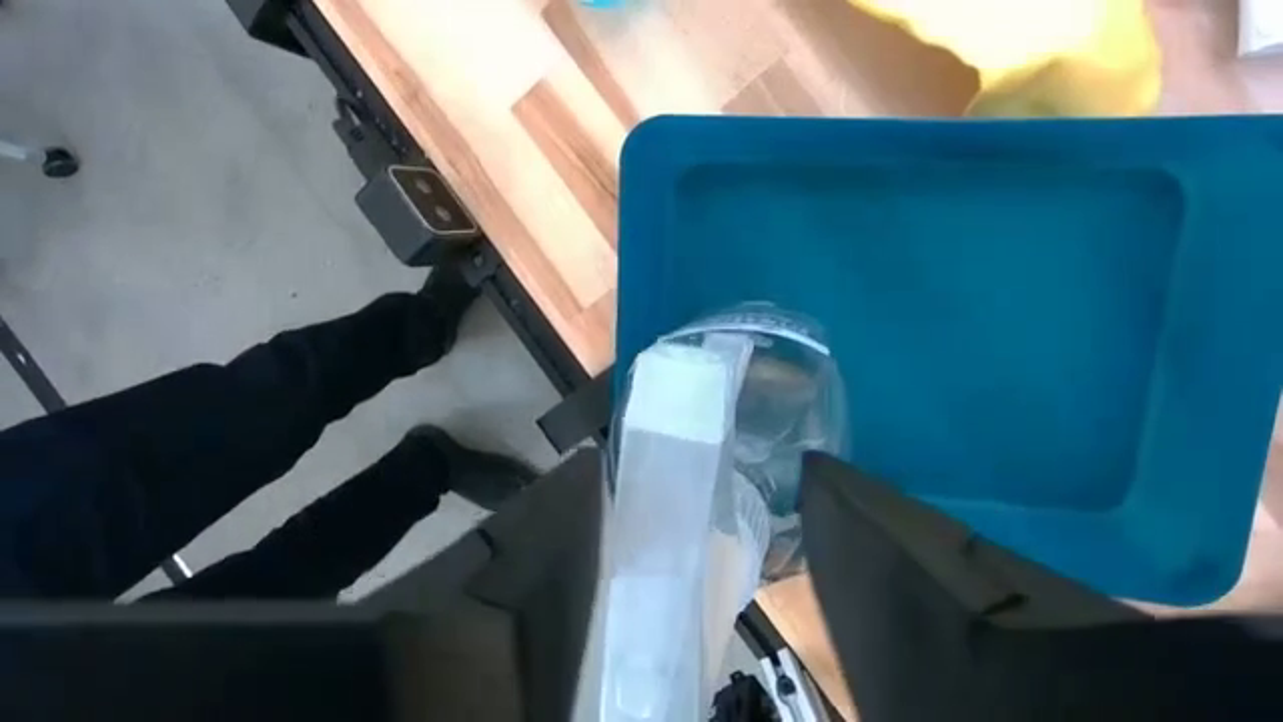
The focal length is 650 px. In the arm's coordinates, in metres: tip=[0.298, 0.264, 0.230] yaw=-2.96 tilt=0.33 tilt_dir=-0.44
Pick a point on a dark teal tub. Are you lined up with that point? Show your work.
Dark teal tub: pixel (923, 319)
Going straight down, the gripper lands at: (704, 475)
Offset right in the image ≈ 0.068 m
Offset up in the image ≈ 0.004 m
Image right, in the arm's axes = (cos(yaw), sin(yaw)) = (cos(-2.96), sin(-2.96)) = (-0.984, -0.181)
Image up, in the arm's axes = (-sin(yaw), cos(yaw)) = (0.181, -0.984)
Move = offset right × image right + offset up × image up = 0.068 × (-0.984, -0.181) + 0.004 × (0.181, -0.984) = (-0.066, -0.016) m
Target = tip + move = (0.298, 0.264) + (-0.066, -0.016) = (0.232, 0.248) m
Length of the move = √((-0.066)² + (-0.016)²) = 0.068 m
Lined up (within 0.02 m)? 0.068 ≥ 0.02, so no
